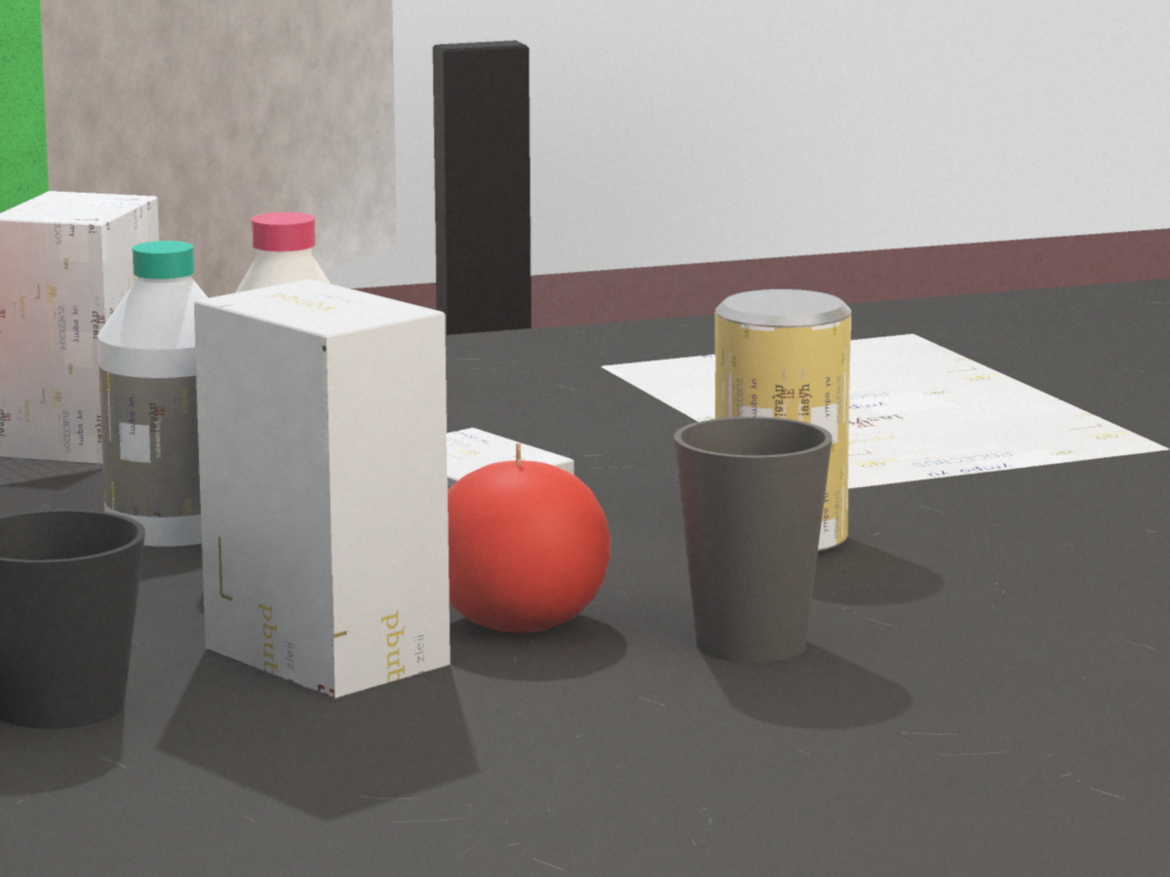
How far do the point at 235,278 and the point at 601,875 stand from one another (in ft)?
17.339

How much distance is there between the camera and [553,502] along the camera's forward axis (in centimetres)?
155.3

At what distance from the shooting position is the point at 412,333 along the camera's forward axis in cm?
148.8

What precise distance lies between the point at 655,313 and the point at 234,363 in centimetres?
494.6

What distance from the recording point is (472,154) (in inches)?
203.86

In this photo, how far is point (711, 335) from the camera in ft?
7.059

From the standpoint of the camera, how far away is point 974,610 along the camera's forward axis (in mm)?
1614

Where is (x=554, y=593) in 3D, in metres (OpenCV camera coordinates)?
(-0.014, 0.070, 1.553)

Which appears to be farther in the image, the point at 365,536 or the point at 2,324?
the point at 2,324

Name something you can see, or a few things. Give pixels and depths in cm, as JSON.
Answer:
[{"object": "cup", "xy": [752, 531], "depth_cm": 151.9}]

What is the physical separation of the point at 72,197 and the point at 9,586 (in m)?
0.504

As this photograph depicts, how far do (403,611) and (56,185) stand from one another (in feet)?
15.000

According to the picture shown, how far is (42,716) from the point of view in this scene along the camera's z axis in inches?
57.47

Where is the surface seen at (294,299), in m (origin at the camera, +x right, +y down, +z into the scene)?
(-0.127, -0.061, 1.522)

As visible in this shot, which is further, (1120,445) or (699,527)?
(1120,445)

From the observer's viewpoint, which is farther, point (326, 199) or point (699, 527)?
point (326, 199)

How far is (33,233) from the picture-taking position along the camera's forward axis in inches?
72.46

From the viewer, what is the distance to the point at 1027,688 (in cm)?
150.7
